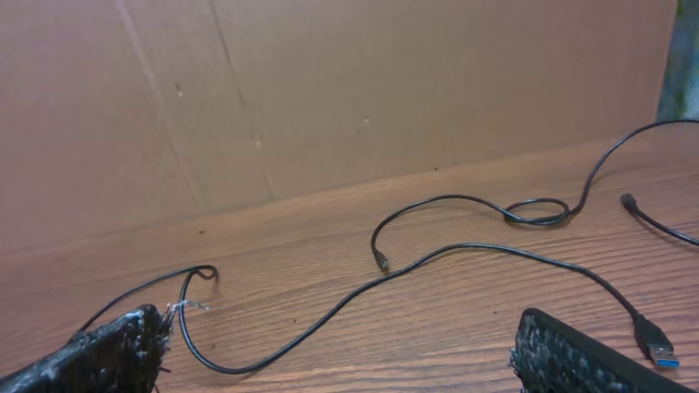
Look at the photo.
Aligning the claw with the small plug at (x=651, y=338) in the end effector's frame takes 22 centimeters right and 13 centimeters down.
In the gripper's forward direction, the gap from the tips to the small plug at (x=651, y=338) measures 12 centimeters.
